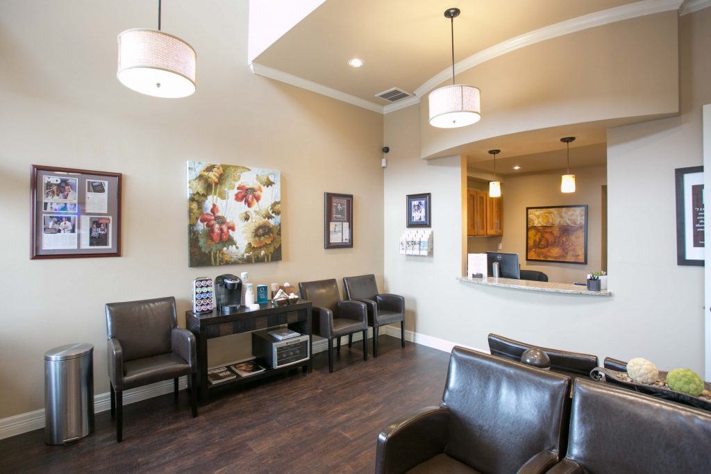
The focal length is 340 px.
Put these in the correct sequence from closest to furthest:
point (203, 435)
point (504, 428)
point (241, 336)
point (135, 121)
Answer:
point (504, 428) → point (203, 435) → point (135, 121) → point (241, 336)

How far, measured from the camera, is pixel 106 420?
282cm

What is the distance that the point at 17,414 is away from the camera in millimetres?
2645

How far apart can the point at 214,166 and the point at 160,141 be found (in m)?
0.52

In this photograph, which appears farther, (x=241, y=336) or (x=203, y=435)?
(x=241, y=336)

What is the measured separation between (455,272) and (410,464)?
305 centimetres

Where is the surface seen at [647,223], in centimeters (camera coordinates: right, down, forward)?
(256, -12, 303)

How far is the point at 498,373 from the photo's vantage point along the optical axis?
5.59 feet

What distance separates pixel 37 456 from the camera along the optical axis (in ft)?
7.81

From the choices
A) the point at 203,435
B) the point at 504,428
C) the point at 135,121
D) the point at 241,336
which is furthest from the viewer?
the point at 241,336

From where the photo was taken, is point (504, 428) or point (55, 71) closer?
point (504, 428)

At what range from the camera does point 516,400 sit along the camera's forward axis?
1.60 metres

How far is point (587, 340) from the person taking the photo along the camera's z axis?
11.2 ft

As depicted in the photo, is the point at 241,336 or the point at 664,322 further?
the point at 241,336

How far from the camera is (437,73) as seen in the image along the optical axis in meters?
4.07

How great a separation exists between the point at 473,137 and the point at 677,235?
1942 mm

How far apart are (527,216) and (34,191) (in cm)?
772

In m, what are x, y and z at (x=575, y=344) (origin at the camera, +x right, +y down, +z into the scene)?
(2.22, 1.09, 3.49)

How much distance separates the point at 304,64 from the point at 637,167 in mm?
3430

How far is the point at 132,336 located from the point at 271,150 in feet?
7.72

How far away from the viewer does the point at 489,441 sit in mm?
1635

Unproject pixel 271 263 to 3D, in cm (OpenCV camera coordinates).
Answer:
(-99, 31, 406)

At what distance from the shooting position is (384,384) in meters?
3.51
